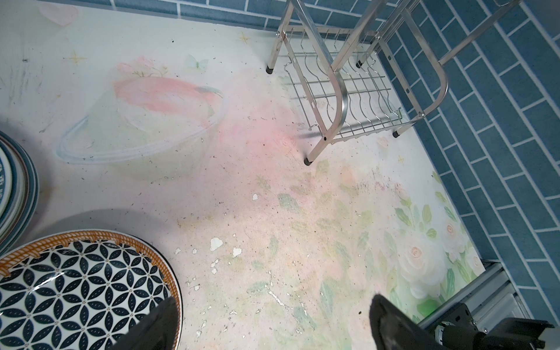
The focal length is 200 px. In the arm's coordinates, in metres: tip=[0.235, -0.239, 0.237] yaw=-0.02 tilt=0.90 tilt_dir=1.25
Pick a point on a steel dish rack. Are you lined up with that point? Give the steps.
Steel dish rack: pixel (337, 92)
Going straight down, the gripper lands at: (220, 279)
Gap right in the image: about 0.129 m
Gap up in the image: about 0.240 m
Image right, in the arm's axes = (cos(yaw), sin(yaw)) = (cos(-0.02), sin(-0.02)) = (1.000, -0.020)
Image up, in the arm's axes = (-sin(yaw), cos(yaw)) = (0.020, 1.000)
Move = gap right * image right + gap up * image up = 0.129 * (1.000, -0.020) + 0.240 * (0.020, 1.000) = (0.134, 0.237) m
New position = tip + move = (0.235, -0.239) + (0.134, 0.237) = (0.369, -0.002) m
Distance to move = sqrt(0.134^2 + 0.237^2) = 0.272 m
Lined up (within 0.02 m)? 0.272 >= 0.02, so no
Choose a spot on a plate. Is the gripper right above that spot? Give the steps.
Plate: pixel (82, 283)
Going straight down, the gripper lands at: (220, 279)
Gap right in the image: about -0.160 m
Gap up in the image: about -0.002 m
Image right, in the arm's axes = (cos(yaw), sin(yaw)) = (cos(-0.02), sin(-0.02)) = (1.000, -0.020)
Image up, in the arm's axes = (-sin(yaw), cos(yaw)) = (0.020, 1.000)
Move = gap right * image right + gap up * image up = -0.160 * (1.000, -0.020) + (-0.002) * (0.020, 1.000) = (-0.160, 0.001) m
New position = tip + move = (0.235, -0.239) + (-0.160, 0.001) = (0.075, -0.238) m
Distance to move = sqrt((-0.160)^2 + 0.001^2) = 0.160 m
Lined up (within 0.02 m)? 0.160 >= 0.02, so no
